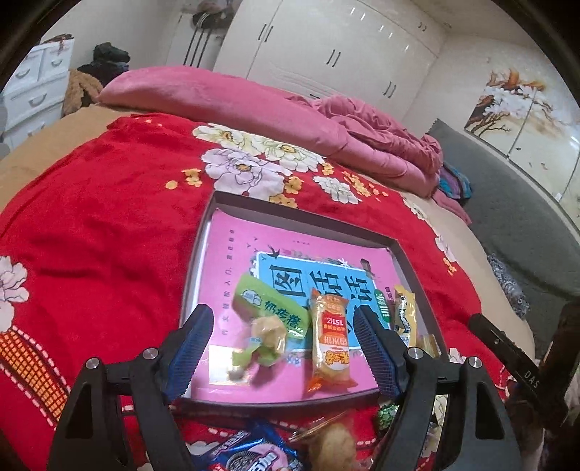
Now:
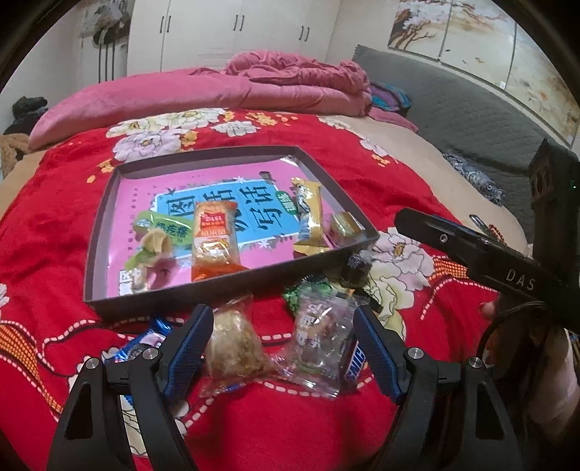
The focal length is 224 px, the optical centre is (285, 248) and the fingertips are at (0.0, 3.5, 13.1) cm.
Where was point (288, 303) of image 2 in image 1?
[380, 419]
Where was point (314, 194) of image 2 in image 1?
[412, 309]
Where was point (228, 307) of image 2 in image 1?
[335, 420]
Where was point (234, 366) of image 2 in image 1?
out of view
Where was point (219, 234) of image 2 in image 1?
[341, 345]
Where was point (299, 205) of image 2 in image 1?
[398, 318]
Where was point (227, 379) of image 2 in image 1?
out of view
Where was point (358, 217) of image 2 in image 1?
[438, 340]
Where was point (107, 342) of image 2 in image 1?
[191, 434]
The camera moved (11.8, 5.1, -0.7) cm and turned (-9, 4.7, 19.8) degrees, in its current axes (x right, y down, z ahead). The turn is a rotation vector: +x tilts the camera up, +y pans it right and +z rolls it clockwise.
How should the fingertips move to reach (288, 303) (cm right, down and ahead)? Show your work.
Match in image 1: (380, 419)
Lens distortion: too large to triangulate
Depth by eye ≈ 18.9 cm
Right of the camera ≈ 0.3 cm
Down from the camera ≈ 4.8 cm
Offset = (right, down, depth) - fingertips = (0.3, 4.8, 18.9) - (0.0, 3.5, 13.1) = (0.3, 1.3, 5.8) cm
Between the fingers? no
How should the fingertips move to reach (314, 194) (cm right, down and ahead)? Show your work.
Match in image 1: (412, 309)
Lens distortion: too large to triangulate
Depth by eye ≈ 26.9 cm
Right of the camera ≈ 3.5 cm
Down from the camera ≈ -6.7 cm
Offset = (right, down, depth) - fingertips = (3.5, -6.7, 26.9) - (0.0, 3.5, 13.1) = (3.5, -10.2, 13.8) cm
Between the fingers? no
